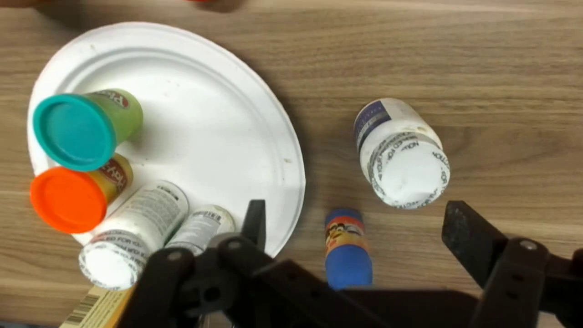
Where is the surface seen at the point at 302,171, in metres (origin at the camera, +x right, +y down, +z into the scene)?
(0.007, 0.004, 0.249)

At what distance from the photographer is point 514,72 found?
0.23m

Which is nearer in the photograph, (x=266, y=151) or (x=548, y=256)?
(x=548, y=256)

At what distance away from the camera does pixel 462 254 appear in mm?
142

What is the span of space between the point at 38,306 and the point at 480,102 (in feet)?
1.55

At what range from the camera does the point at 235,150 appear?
0.872 feet

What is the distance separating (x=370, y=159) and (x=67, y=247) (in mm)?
309

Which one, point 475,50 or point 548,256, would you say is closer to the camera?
point 548,256

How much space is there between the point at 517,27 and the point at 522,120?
6.4 centimetres

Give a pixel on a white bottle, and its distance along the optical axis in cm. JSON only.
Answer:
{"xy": [410, 168], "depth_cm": 17.0}

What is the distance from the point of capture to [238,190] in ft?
0.92

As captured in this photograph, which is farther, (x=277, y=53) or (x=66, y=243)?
(x=66, y=243)

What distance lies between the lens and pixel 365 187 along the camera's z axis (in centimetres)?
27.1

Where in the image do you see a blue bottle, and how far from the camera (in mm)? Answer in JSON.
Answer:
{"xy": [349, 268], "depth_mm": 216}

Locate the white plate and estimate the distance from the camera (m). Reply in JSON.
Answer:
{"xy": [222, 123], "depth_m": 0.257}

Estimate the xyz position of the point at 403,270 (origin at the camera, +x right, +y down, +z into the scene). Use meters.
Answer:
(0.100, 0.094, 0.302)

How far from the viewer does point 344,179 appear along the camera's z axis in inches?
10.63

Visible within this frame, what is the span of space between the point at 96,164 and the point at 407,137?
194 millimetres

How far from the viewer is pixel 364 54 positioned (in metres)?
0.23

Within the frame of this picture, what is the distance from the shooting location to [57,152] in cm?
22.0
